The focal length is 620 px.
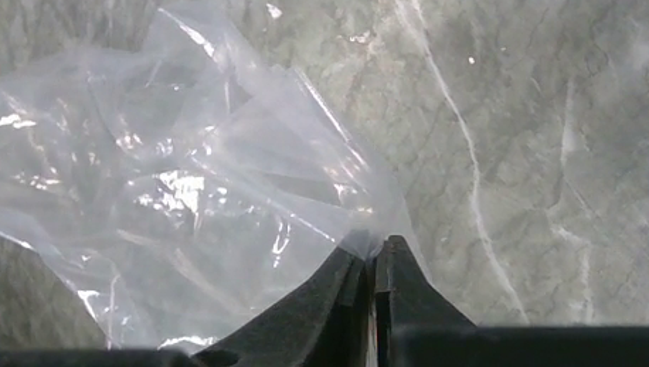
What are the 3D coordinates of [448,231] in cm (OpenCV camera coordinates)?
(4.2, 1.6, 20.3)

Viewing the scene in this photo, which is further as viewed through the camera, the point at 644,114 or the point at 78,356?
the point at 644,114

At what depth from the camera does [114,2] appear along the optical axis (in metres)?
0.261

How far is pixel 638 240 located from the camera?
0.545ft

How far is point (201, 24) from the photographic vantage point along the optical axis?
8.92 inches

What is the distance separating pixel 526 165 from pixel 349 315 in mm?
100

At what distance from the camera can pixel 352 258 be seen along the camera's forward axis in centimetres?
12.9

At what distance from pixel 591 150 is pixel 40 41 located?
0.252 m

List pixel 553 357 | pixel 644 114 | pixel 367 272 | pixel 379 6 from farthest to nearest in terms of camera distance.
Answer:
pixel 379 6, pixel 644 114, pixel 367 272, pixel 553 357

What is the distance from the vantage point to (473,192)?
192 mm

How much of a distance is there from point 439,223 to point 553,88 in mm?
61

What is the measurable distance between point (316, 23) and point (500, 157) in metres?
0.076

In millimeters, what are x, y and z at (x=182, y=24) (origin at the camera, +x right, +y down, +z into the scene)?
(-51, -58, 232)

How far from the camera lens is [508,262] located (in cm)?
19.4

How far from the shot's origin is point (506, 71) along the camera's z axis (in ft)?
0.566

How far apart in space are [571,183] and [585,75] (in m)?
0.032

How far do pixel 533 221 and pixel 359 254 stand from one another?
75 mm

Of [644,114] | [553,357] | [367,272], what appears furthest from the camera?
[644,114]

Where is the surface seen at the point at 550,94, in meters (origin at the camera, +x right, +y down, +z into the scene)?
(0.064, -0.025, 0.167)

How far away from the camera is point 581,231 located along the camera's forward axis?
0.175 metres

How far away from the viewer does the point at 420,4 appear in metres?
0.182

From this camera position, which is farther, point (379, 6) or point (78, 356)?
point (379, 6)

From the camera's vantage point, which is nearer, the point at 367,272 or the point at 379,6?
the point at 367,272
